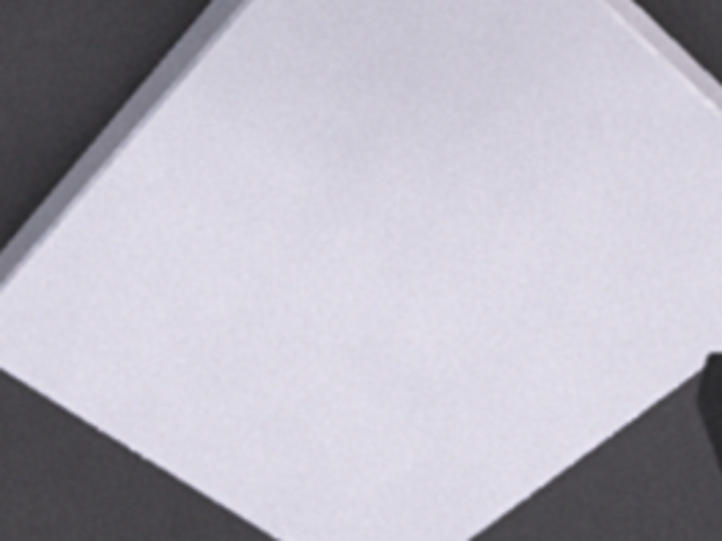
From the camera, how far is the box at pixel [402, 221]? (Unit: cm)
around 18.2 centimeters

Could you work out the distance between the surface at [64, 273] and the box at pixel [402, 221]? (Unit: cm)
around 5.6 centimeters

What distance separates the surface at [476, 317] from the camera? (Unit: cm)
around 19.2 centimeters

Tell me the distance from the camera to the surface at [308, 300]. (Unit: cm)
around 19.0 centimeters

